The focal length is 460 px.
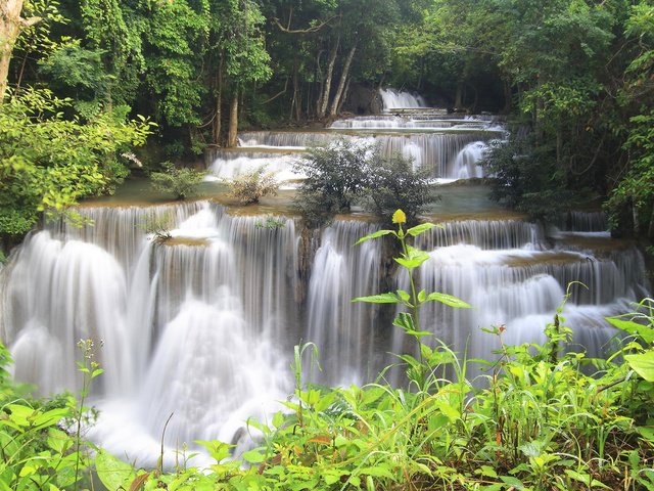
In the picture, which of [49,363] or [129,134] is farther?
[49,363]

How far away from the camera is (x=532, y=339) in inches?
299

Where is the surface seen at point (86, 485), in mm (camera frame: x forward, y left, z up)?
(2324, 1212, -1207)

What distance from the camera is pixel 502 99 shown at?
26062 mm

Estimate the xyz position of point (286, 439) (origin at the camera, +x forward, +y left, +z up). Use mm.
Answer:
(1892, 166, -794)

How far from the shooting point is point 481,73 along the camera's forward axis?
24.1 meters

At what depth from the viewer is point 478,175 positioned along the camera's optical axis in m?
13.3

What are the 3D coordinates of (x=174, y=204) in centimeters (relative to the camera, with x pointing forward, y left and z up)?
(979, 324, 88)

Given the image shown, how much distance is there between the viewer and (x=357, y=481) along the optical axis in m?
1.43

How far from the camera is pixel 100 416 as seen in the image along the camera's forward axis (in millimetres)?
7742

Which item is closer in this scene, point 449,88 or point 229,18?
point 229,18

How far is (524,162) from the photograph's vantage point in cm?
969

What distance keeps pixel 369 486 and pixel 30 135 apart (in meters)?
5.89

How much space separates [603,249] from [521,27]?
15.0ft

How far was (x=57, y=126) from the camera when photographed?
589cm

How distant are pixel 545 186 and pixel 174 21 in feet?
33.3

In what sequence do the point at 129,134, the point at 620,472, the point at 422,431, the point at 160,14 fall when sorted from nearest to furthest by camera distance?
the point at 620,472 → the point at 422,431 → the point at 129,134 → the point at 160,14

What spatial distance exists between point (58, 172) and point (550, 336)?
18.8 feet

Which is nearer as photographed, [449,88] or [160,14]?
[160,14]

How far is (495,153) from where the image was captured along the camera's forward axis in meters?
9.93

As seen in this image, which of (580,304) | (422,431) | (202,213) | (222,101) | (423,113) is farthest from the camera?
(423,113)

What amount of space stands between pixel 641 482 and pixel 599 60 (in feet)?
30.1

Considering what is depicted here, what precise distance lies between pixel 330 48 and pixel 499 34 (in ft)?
32.1
